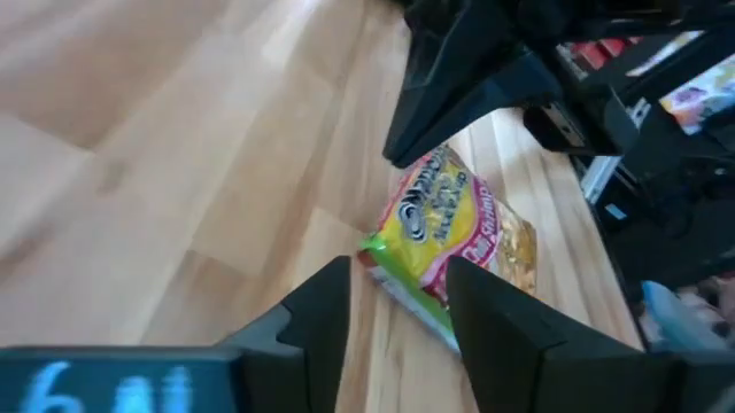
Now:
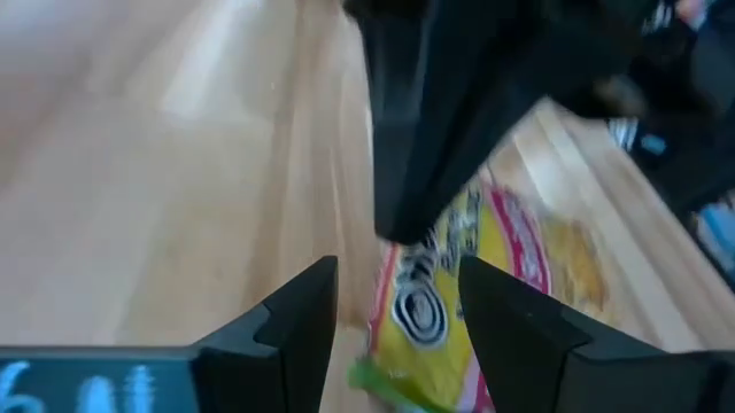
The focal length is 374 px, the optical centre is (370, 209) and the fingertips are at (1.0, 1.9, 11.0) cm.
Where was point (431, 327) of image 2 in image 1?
[417, 232]
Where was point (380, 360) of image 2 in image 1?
[382, 235]
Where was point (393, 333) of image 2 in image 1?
[396, 220]
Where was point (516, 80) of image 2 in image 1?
[495, 82]
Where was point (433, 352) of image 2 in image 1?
[415, 245]
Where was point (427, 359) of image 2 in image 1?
[411, 247]
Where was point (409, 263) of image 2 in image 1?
[411, 193]
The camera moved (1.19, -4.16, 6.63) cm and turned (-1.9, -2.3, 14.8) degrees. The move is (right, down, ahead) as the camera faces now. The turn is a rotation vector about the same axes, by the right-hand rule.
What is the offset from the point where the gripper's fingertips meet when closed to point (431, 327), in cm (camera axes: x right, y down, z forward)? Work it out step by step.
Same point in image 1: (417, 232)
Lens distortion: small
Without the rotation = (417, 232) rotated by (1.9, 2.3, -14.8) degrees = (435, 205)
Parallax in y = 205 - 327 = -122 px
Pixels from centre = 205 - 209 = -4 px
Depth = (focal length * move down - pixels from centre * move ahead) / parallax = (374 * (-4.16) - (-4) * 6.63) / (-122) = (-1555.84 - (-26.52)) / (-122) = -1529.32 / (-122) = 12.5 cm
Right of the camera = (x - centre x) * depth / focal length = (431 - 370) * 12.5 / 374 = 2.0 cm
Down from the camera = (y - centre y) * depth / focal length = (327 - 209) * 12.5 / 374 = 3.9 cm
Offset = (right, down, depth) - fingertips = (2.0, 3.9, 12.5) - (1.0, 1.9, 11.0) = (1.0, 2.0, 1.5) cm
Between the fingers? no
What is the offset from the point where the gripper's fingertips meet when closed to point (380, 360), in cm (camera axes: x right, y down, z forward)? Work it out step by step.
Same point in image 1: (382, 235)
Lens distortion: small
Without the rotation = (382, 235) rotated by (1.9, 2.3, -14.8) degrees = (402, 217)
Parallax in y = 217 - 360 = -143 px
Pixels from centre = 217 - 209 = 8 px
Depth = (focal length * move down - pixels from centre * move ahead) / parallax = (374 * (-4.16) - 8 * 6.63) / (-143) = (-1555.84 - 53.04) / (-143) = -1608.88 / (-143) = 11.3 cm
Right of the camera = (x - centre x) * depth / focal length = (380 - 370) * 11.3 / 374 = 0.3 cm
Down from the camera = (y - centre y) * depth / focal length = (360 - 209) * 11.3 / 374 = 4.6 cm
Offset = (right, down, depth) - fingertips = (0.3, 4.6, 11.3) - (1.0, 1.9, 11.0) = (-0.7, 2.7, 0.3) cm
Between the fingers? no
